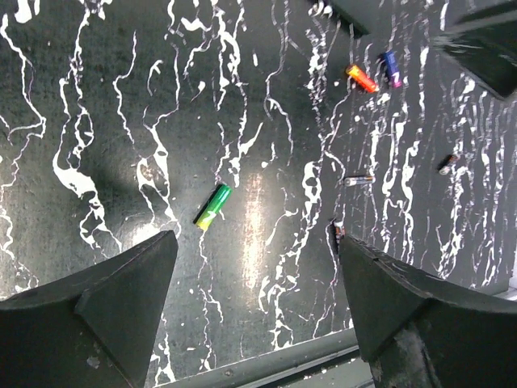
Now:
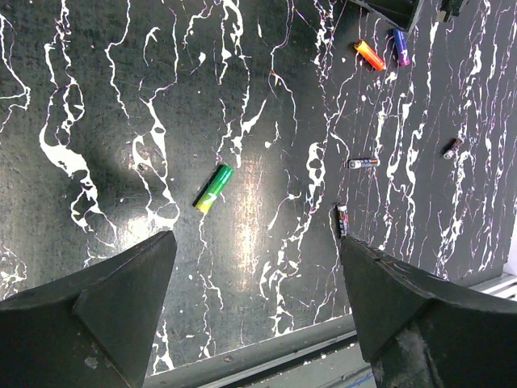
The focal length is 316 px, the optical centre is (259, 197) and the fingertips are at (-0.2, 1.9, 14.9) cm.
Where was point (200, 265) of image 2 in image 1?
[201, 280]
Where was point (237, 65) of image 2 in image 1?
[234, 92]
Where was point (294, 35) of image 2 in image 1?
[287, 62]
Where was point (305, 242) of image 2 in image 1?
[303, 257]
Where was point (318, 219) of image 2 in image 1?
[315, 235]
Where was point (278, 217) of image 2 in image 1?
[275, 233]
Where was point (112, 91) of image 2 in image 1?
[119, 119]
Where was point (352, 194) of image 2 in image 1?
[348, 210]
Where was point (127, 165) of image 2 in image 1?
[132, 186]
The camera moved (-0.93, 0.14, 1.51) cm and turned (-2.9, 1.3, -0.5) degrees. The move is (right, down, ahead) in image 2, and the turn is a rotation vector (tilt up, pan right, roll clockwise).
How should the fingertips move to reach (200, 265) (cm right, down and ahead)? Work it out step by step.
In image 1: (201, 280)
Lens distortion: small
With the camera's turn undone = (201, 280) rotated by (2.9, -1.3, 0.5) degrees = (194, 263)
Parallax in x = 194 - 200 = -6 px, too small to triangulate
Depth by eye ≈ 26.7 cm
Right of the camera = (x - centre x) × depth / focal length = (200 - 259) × 26.7 / 316 = -5.0 cm
Down from the camera = (y - centre y) × depth / focal length = (265 - 197) × 26.7 / 316 = 5.7 cm
From the fingertips = (right, down, depth) - fingertips = (-5.0, 5.7, 26.7) - (-0.2, 1.9, 14.9) = (-4.8, 3.8, 11.8) cm
Between the fingers? no
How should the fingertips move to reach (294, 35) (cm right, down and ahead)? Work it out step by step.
In image 1: (287, 62)
Lens distortion: small
With the camera's turn undone = (287, 62) rotated by (2.9, -1.3, 0.5) degrees = (282, 43)
Parallax in x = 282 - 294 = -12 px
Pixels from centre = 282 - 259 = 23 px
Depth = (focal length × move right - pixels from centre × move ahead) / parallax = (316 × (-0.93) - 23 × 1.51) / (-12) = (-293.88 - 34.73) / (-12) = -328.61 / (-12) = 27.4 cm
Right of the camera = (x - centre x) × depth / focal length = (294 - 259) × 27.4 / 316 = 3.0 cm
Down from the camera = (y - centre y) × depth / focal length = (35 - 197) × 27.4 / 316 = -14.0 cm
From the fingertips = (right, down, depth) - fingertips = (3.0, -14.0, 27.4) - (-0.2, 1.9, 14.9) = (3.2, -15.9, 12.5) cm
Between the fingers? no
